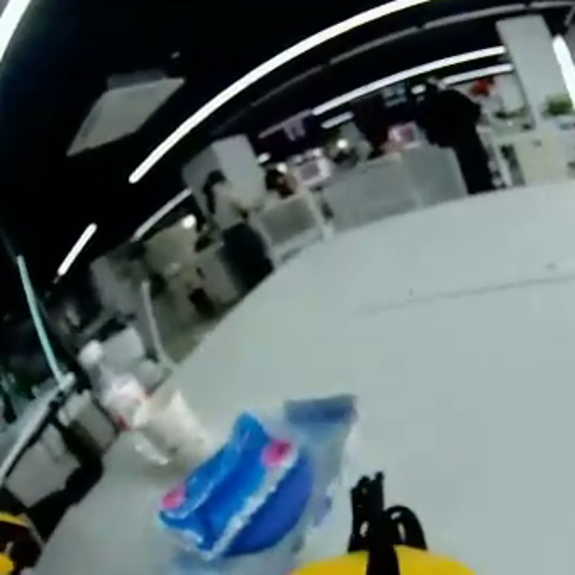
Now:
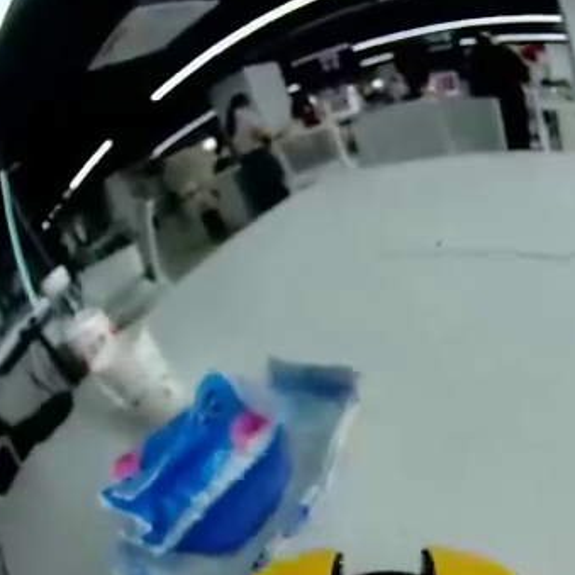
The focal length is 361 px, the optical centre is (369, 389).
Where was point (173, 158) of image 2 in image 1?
[154, 240]
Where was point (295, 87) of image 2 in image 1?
[265, 156]
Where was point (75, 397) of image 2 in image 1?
[105, 462]
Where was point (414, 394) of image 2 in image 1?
[403, 409]
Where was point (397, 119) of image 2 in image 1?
[365, 179]
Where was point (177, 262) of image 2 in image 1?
[171, 342]
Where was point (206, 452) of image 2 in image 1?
[243, 474]
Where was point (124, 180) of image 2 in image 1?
[109, 264]
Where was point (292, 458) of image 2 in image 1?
[313, 471]
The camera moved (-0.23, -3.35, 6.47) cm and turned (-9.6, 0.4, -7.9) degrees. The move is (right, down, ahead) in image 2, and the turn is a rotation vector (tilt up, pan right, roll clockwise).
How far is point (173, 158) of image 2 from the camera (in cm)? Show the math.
Match in image 1: (154, 240)
Lens distortion: too large to triangulate
Estimated depth ≈ 315.0 cm
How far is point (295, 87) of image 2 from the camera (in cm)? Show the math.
Match in image 1: (265, 156)
Lens distortion: too large to triangulate
Estimated depth ≈ 247.9 cm
